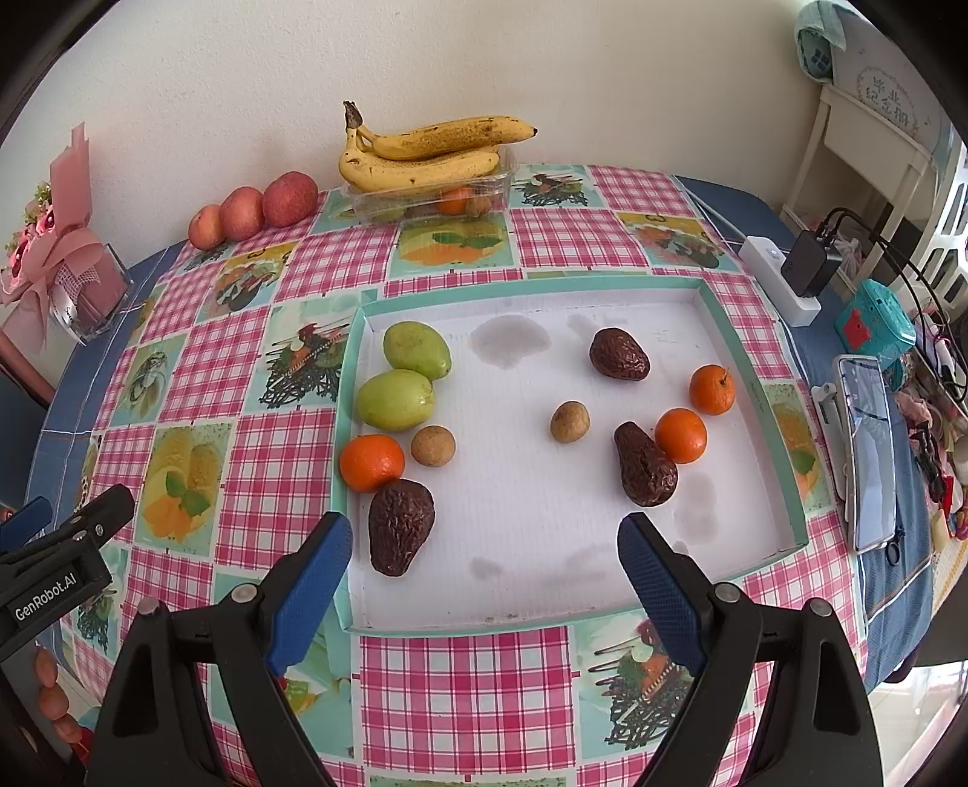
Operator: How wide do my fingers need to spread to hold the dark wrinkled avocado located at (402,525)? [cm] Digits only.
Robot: 3.5
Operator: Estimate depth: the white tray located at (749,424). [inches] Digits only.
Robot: 9.1
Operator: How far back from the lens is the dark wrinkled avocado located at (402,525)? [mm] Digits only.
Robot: 191
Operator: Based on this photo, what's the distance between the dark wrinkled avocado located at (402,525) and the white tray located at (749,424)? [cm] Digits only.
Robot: 25.6
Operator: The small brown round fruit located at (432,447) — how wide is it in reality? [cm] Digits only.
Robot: 2.8
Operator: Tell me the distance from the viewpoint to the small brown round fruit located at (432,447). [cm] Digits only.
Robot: 22.1
